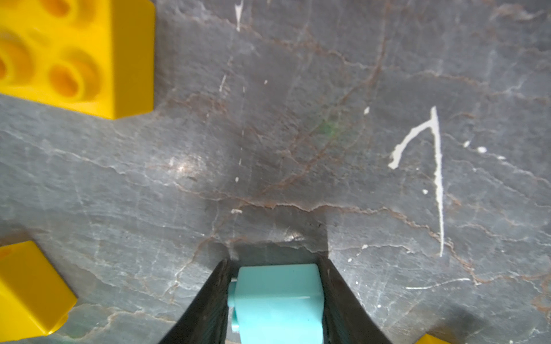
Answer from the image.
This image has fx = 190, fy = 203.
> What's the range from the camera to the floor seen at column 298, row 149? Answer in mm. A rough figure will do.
76 mm
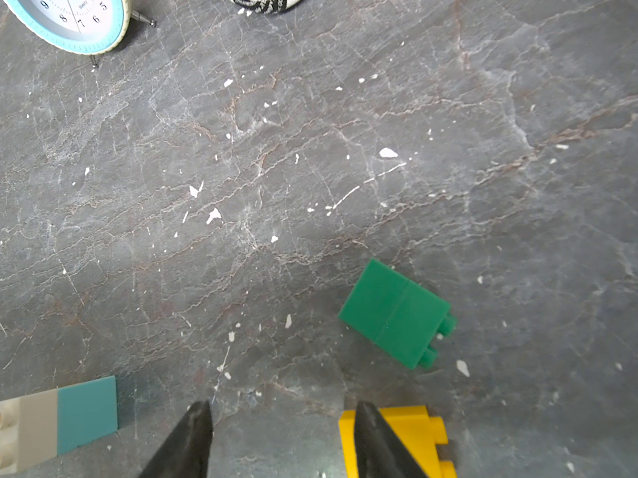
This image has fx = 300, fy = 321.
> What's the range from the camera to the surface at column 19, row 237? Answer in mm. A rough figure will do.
237 mm
